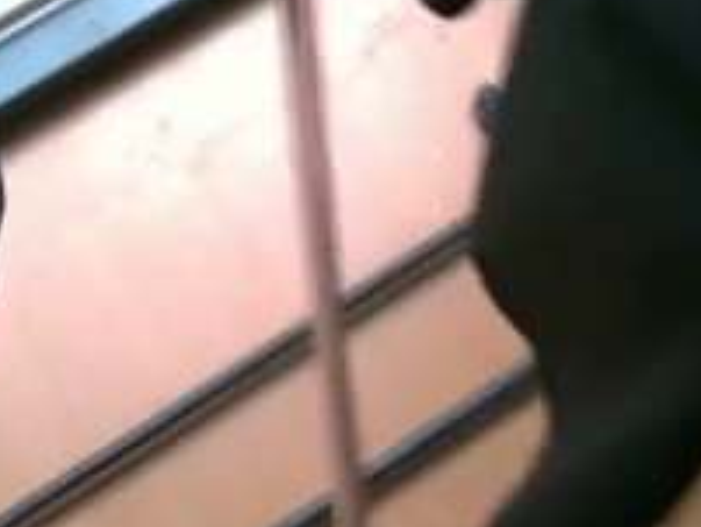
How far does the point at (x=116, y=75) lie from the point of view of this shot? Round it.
1.3 meters

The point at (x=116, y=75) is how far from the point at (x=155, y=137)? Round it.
0.1 meters

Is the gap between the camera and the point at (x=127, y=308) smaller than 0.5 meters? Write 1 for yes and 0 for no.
0

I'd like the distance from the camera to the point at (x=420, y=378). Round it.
1.2 meters

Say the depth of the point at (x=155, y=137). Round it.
1.2 meters

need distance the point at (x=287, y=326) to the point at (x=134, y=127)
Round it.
0.3 meters

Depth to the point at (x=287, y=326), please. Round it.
1.2 meters

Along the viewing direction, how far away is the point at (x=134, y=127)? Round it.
1.3 meters

